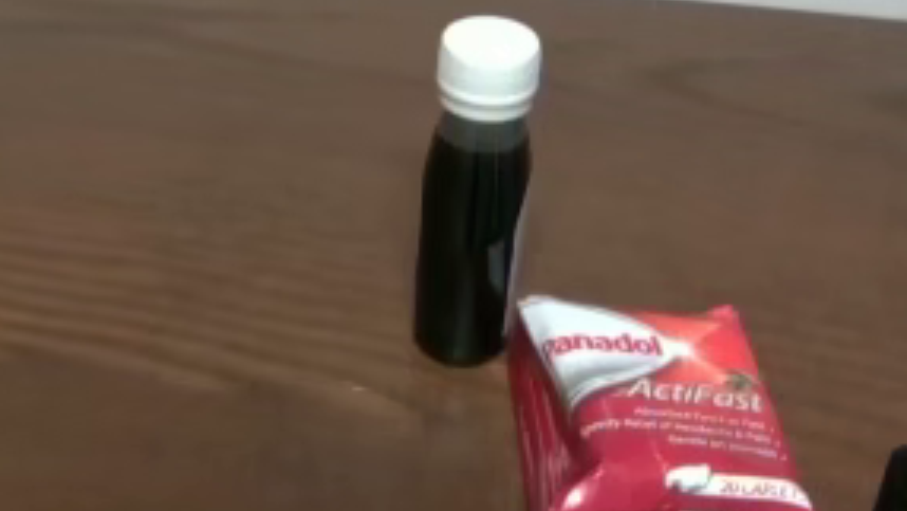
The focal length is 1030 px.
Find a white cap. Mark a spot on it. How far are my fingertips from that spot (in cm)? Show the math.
Where the fingertips would meet: pixel (349, 508), depth ≈ 9.5 cm
White cap: pixel (489, 58), depth ≈ 29.7 cm
Forward = object depth − fingertip depth = 29.7 − 9.5 = 20.2 cm
Right of the fingertips ≈ 3.8 cm
Down from the fingertips ≈ -5.8 cm
Straight-line distance = √(forward² + right² + down²) = √(20.2² + 3.8² + (-5.8)²) = 21.4 cm
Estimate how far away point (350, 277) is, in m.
0.385
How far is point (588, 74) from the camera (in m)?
0.524
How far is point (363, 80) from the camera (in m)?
0.514
